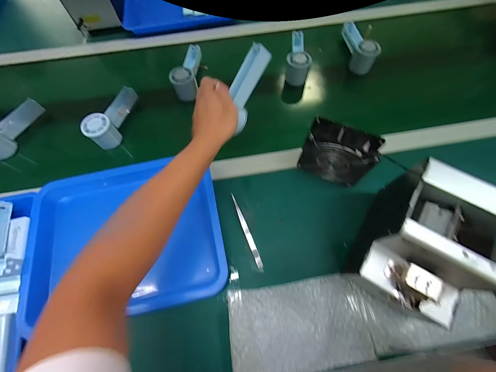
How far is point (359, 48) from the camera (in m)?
0.55
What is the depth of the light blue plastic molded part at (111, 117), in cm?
50.0
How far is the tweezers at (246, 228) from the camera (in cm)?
41.3
